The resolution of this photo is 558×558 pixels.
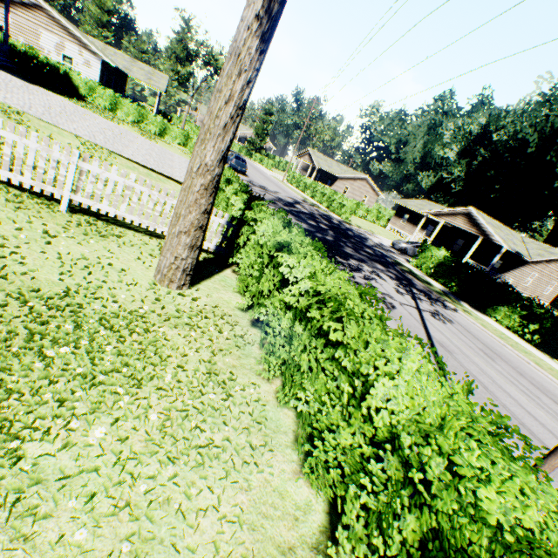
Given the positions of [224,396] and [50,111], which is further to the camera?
[50,111]

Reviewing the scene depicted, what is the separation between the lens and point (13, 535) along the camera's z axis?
2182mm

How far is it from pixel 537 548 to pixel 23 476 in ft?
13.0

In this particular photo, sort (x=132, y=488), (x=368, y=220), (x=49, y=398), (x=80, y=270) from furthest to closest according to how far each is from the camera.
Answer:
(x=368, y=220)
(x=80, y=270)
(x=49, y=398)
(x=132, y=488)

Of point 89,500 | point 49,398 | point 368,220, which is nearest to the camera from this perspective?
point 89,500

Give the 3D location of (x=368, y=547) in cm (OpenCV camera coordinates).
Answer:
(102, 307, 320)

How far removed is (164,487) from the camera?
9.51 ft

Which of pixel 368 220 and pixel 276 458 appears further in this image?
pixel 368 220

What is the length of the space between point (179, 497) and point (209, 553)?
56 centimetres

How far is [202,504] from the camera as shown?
2.91 metres

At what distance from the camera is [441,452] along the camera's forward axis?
2.31 m

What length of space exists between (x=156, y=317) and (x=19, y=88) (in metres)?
18.7

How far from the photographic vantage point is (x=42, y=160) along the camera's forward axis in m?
6.07

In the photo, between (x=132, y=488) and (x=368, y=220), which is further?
(x=368, y=220)

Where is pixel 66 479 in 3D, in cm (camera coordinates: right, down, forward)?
(-199, 188, 261)

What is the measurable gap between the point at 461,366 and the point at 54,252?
1120cm

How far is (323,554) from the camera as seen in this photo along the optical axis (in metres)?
2.96

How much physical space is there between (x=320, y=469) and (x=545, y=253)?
3815cm

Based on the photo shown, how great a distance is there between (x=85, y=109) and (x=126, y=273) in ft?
68.0

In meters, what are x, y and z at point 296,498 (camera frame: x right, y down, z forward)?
(0.21, 2.63, 3.34)

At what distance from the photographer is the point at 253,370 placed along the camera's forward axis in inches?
194

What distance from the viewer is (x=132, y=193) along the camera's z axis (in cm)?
1027

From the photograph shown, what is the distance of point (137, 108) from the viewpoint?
2788 centimetres
